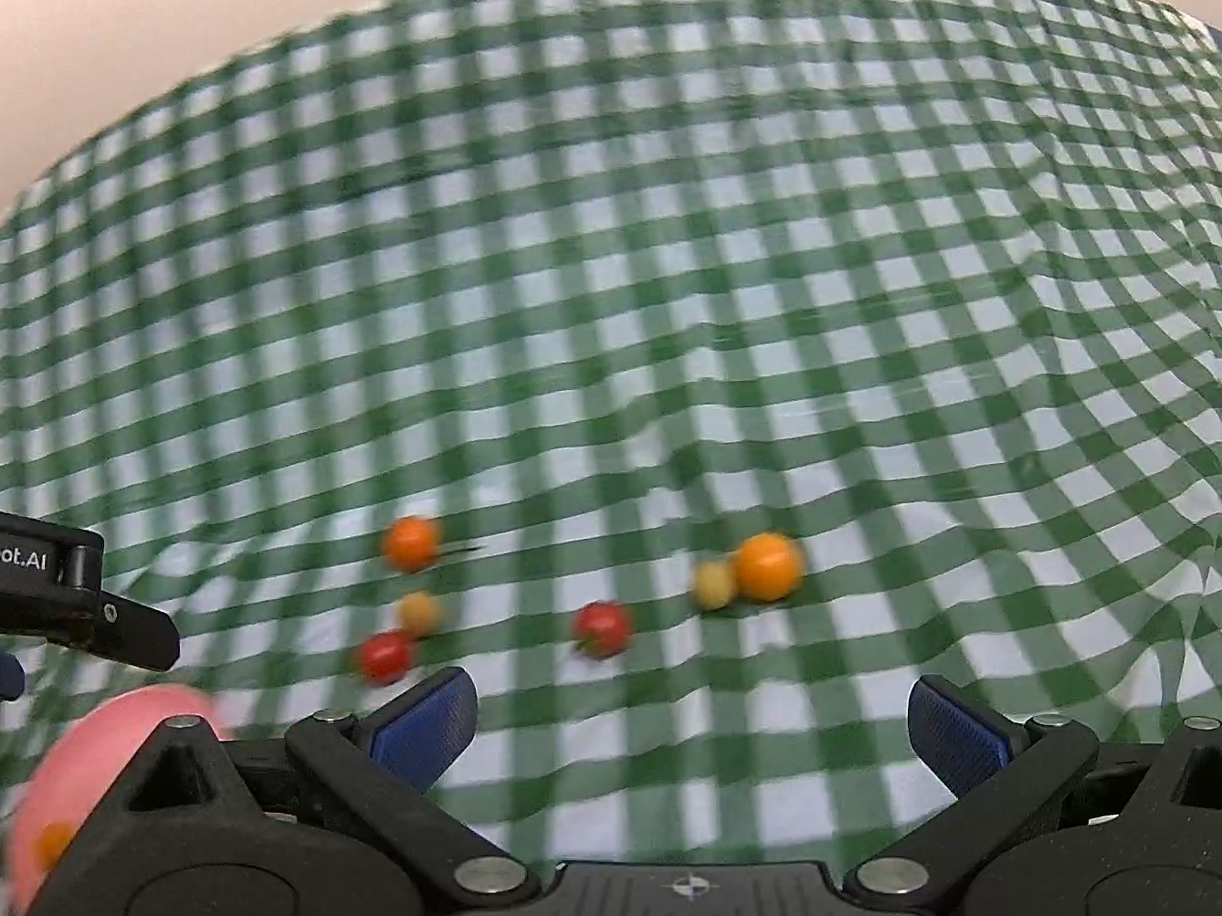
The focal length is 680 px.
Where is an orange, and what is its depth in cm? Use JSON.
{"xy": [769, 562], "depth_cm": 37.7}
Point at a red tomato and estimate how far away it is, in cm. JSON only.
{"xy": [601, 628], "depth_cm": 36.1}
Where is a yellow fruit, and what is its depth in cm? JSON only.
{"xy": [712, 574], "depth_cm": 39.3}
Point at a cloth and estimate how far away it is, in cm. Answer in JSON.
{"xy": [952, 273], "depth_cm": 51.3}
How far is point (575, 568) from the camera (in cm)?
42.9
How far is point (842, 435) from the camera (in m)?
0.472
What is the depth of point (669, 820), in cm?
27.0
